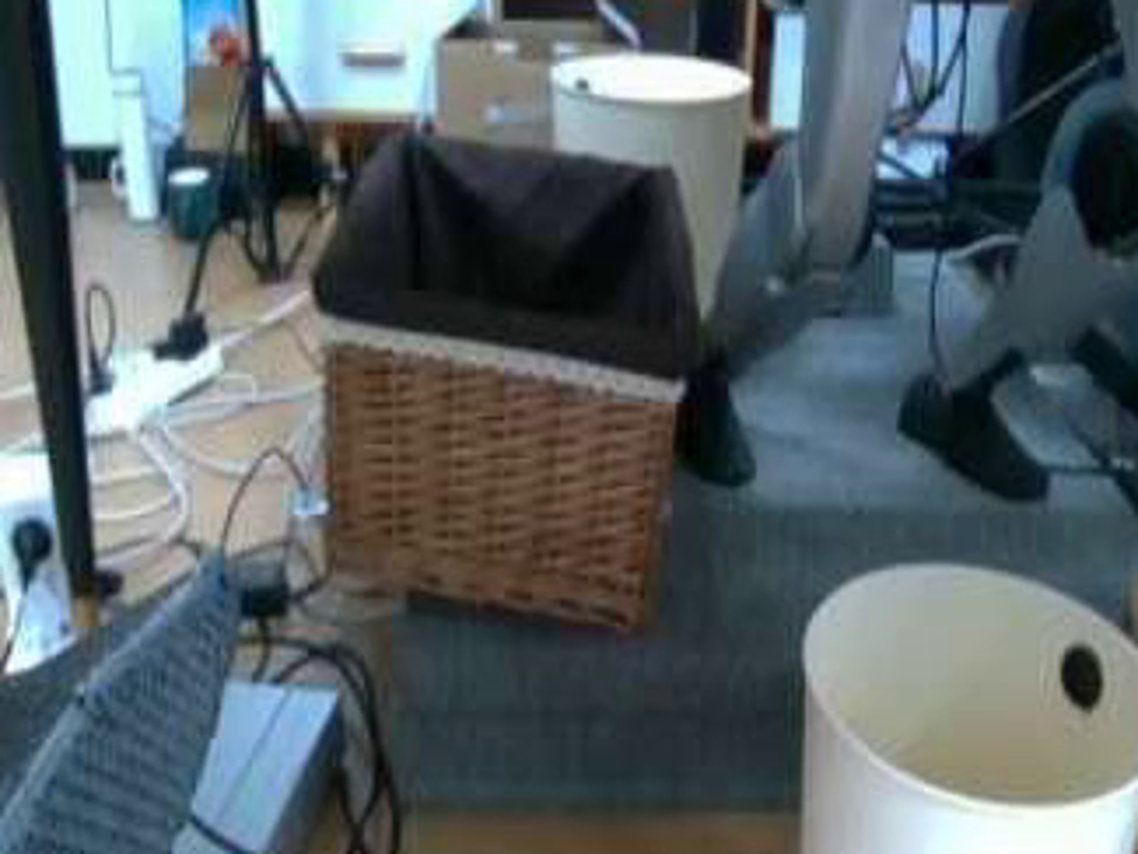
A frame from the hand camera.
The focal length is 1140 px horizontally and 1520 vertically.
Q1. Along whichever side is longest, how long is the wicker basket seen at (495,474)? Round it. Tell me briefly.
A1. Somewhere around 29 cm.

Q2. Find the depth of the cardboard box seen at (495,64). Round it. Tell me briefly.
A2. Depth: 206 cm.

